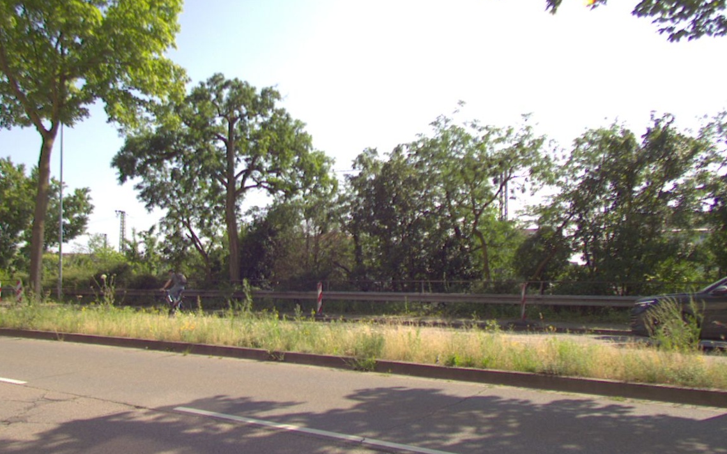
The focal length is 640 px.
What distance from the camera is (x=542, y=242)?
24185 millimetres

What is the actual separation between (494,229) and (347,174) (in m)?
6.00

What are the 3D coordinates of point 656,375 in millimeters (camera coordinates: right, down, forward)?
(3172, 1592, 7464)

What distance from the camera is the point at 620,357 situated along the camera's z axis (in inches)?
324

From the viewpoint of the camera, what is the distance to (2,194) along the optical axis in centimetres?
3579

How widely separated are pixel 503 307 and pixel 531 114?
6234mm

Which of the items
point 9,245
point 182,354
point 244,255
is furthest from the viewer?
point 9,245

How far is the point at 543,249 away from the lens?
23.9 m

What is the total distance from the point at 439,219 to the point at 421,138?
493cm

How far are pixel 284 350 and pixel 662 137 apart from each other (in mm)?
16588

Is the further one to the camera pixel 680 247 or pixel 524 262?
pixel 524 262

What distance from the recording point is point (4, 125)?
17592mm

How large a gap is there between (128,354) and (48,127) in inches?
325

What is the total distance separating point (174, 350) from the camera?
10606 mm

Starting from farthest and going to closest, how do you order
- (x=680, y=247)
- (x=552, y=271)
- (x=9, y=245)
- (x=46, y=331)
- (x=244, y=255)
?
(x=9, y=245)
(x=244, y=255)
(x=552, y=271)
(x=680, y=247)
(x=46, y=331)

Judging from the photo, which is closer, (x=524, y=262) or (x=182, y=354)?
(x=182, y=354)

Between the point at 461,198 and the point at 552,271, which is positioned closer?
the point at 552,271

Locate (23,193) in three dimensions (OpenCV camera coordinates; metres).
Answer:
(-19.54, -1.97, 34.51)

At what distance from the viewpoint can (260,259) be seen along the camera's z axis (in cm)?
2926

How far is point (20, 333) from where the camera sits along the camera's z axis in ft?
42.3

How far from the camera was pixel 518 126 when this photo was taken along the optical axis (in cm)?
2216

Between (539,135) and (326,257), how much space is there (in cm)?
1133

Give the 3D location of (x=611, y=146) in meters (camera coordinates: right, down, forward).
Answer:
(7.81, -2.47, 22.00)
